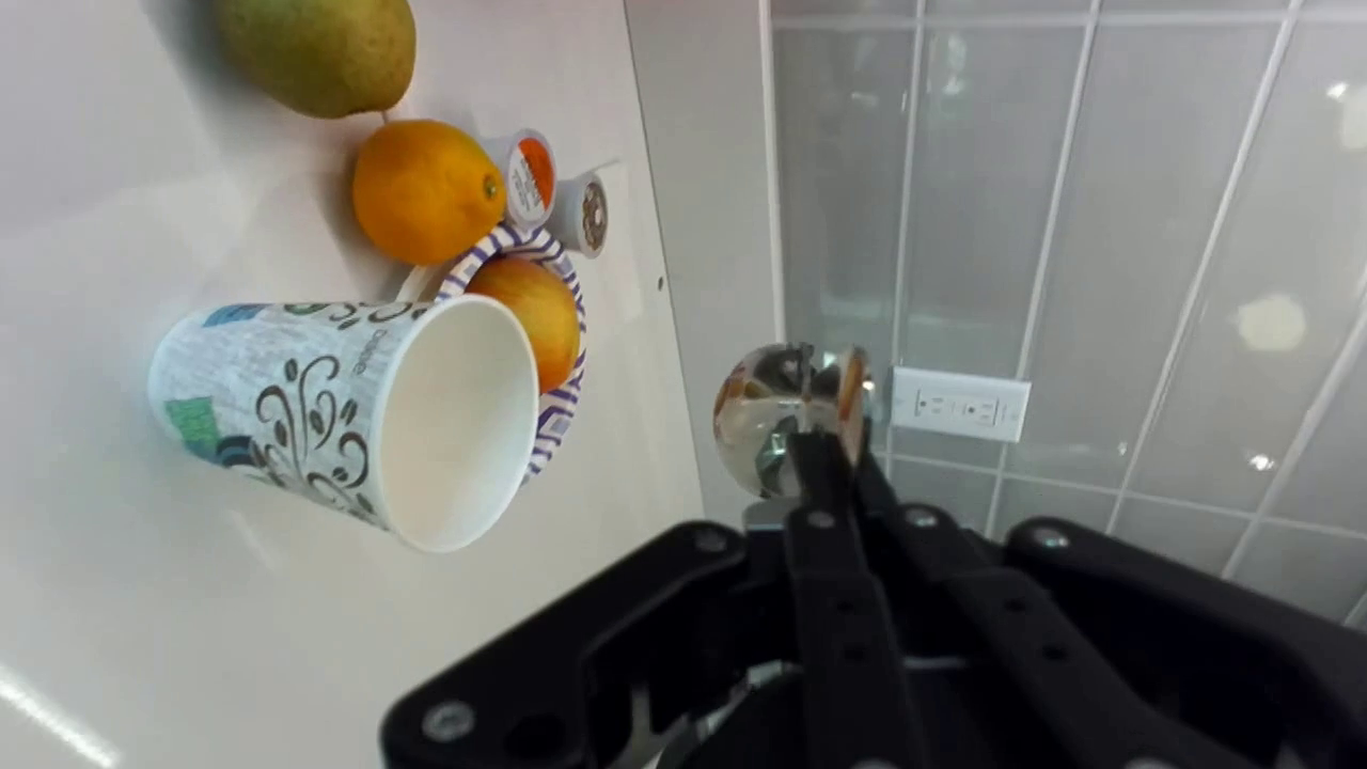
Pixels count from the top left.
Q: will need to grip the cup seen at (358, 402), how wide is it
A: Probably around 6.8 centimetres.
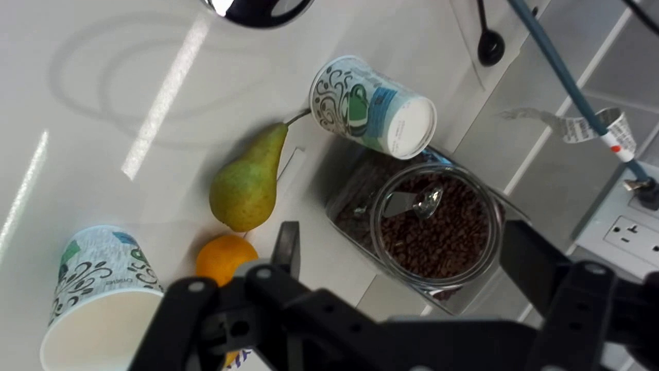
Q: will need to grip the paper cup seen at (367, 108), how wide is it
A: Probably around 6.6 centimetres.
